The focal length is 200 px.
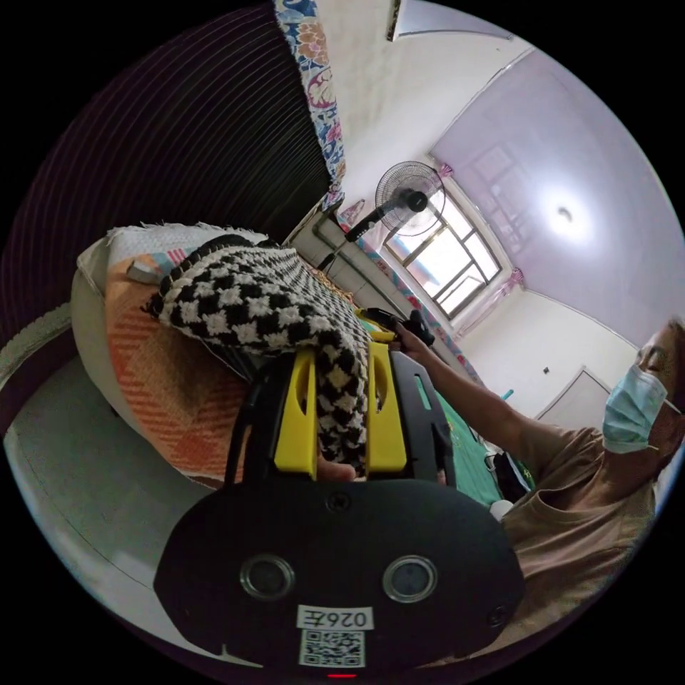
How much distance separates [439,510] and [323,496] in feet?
0.109

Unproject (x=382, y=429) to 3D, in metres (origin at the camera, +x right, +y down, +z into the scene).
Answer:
(0.014, 0.031, 0.073)

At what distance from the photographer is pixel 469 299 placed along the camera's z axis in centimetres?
392.8

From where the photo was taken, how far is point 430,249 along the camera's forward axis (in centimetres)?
356.6

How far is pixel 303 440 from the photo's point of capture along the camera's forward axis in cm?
6.9

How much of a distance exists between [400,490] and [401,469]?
0.045 ft

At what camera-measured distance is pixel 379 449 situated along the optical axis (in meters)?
0.067

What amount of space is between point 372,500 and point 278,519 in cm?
2.6

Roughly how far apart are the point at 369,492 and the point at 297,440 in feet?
0.109

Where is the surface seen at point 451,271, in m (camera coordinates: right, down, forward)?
(2.201, -1.623, 3.741)

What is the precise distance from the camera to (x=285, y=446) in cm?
6.7

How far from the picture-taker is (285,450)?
66 mm

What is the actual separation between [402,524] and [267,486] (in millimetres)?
40

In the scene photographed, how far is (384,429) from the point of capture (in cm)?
7.3

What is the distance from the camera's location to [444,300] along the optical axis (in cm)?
400.6

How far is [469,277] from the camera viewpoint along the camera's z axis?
3.755 meters

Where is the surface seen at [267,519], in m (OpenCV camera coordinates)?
(-0.022, 0.047, 0.040)

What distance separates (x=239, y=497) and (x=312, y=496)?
2.2cm
